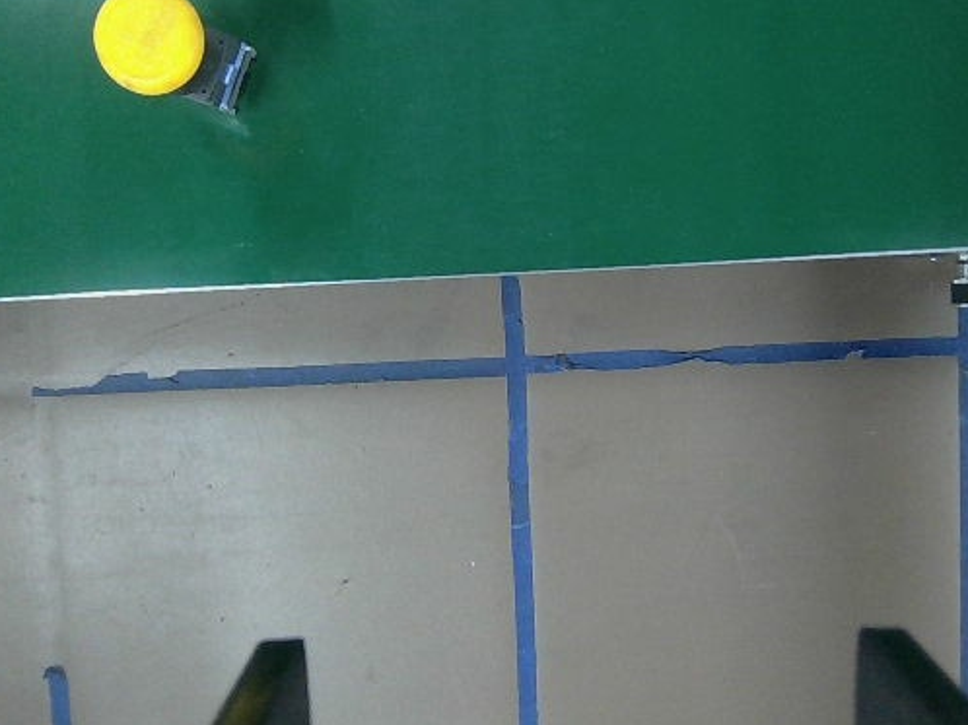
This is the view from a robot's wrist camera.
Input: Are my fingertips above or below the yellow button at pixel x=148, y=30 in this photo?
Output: below
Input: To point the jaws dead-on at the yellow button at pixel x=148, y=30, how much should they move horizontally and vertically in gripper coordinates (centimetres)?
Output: 15.5 centimetres to the left, then 15.2 centimetres up
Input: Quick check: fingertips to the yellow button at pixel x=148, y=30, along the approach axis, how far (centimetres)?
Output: 21.3 centimetres
